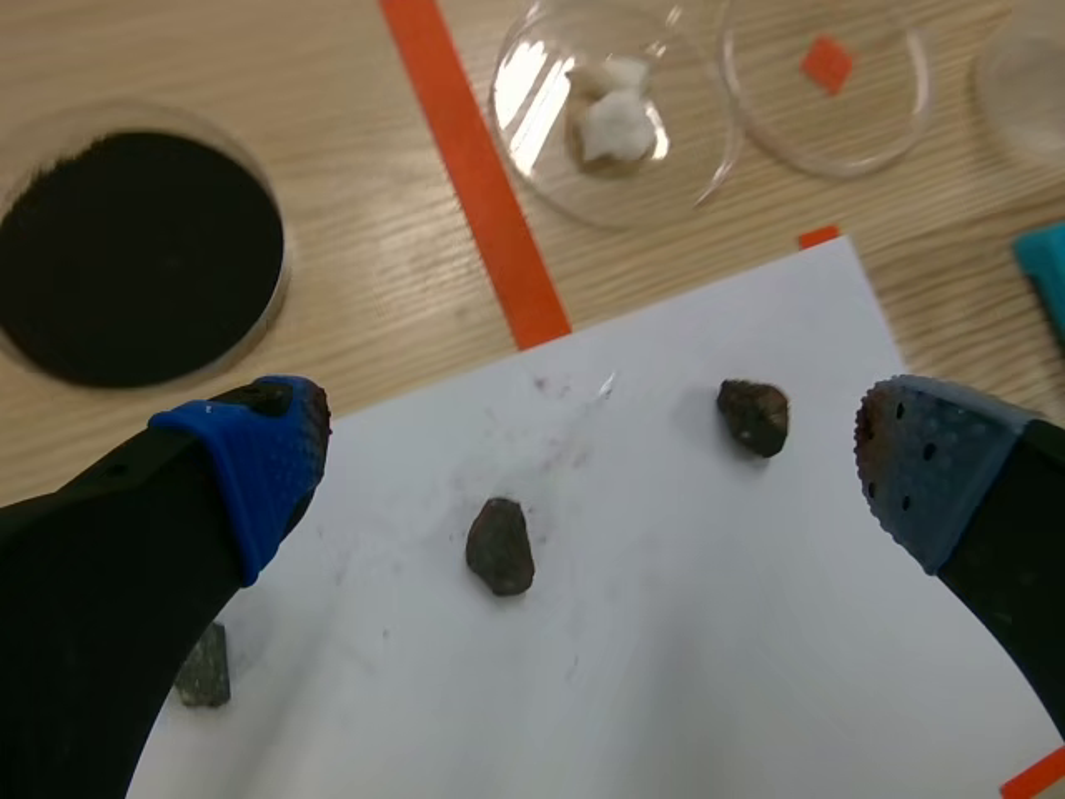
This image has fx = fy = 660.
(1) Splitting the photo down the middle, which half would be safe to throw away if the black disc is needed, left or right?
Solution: right
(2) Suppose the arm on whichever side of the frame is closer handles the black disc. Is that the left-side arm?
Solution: yes
